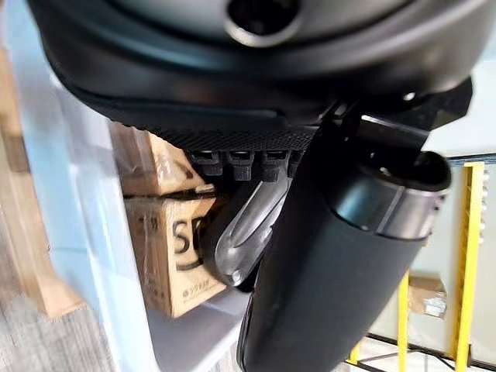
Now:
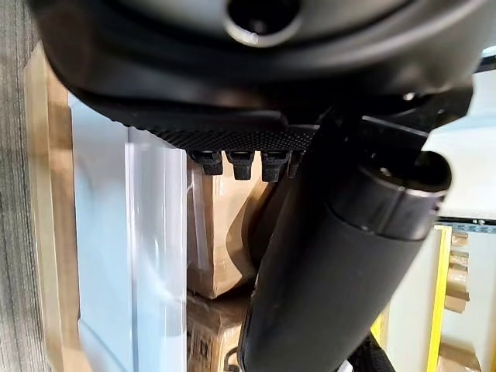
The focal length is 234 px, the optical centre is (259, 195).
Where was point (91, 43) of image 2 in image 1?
on the gripper
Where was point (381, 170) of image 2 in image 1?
on the gripper
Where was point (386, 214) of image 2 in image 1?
on the gripper
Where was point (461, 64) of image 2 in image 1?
on the gripper
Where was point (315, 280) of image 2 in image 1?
on the gripper
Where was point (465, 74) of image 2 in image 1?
on the gripper
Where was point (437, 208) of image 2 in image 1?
on the gripper
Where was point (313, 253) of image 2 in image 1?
on the gripper
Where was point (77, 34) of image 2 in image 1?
on the gripper
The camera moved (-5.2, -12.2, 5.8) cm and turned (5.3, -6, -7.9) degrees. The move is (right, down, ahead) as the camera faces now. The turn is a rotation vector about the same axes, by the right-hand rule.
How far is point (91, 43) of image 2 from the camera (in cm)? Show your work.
Same point in image 1: it moves with the camera, so can't triangulate
Depth by eye ≈ 4.7 cm
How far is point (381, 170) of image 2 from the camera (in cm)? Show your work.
Same point in image 1: it moves with the camera, so can't triangulate
Depth by eye ≈ 5.3 cm
